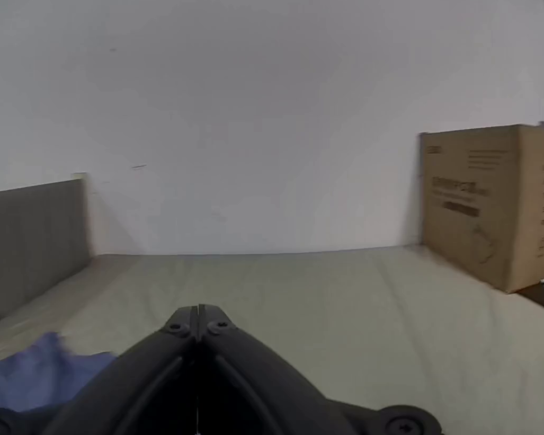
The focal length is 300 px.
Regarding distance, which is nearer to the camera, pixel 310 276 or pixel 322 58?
pixel 310 276

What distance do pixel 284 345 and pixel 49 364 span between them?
49.8 cm

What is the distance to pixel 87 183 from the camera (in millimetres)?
1164

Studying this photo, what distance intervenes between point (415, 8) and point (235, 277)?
1.464m

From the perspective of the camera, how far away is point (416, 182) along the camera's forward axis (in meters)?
1.319

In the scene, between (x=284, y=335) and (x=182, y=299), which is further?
(x=182, y=299)

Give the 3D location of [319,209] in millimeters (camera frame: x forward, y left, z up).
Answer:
(1295, -203, 31)

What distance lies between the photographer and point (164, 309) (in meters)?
0.785

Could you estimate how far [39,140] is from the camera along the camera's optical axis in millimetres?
1086

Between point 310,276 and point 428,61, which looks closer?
point 310,276

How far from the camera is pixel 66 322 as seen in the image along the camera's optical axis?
642 mm

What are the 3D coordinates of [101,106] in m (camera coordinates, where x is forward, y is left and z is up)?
(1.102, 0.728, 0.484)

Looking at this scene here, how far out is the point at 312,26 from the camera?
1132 millimetres

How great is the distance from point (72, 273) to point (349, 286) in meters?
1.009

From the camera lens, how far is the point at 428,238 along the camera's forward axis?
128.4 cm

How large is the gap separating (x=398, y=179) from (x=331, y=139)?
36.4 cm

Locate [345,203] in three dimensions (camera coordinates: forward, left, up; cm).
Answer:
(130.2, -31.9, 5.5)

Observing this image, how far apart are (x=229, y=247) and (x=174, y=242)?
0.241 metres

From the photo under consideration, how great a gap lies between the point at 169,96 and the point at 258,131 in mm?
403

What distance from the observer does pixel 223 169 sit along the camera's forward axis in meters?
1.220

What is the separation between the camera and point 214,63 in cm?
112.6
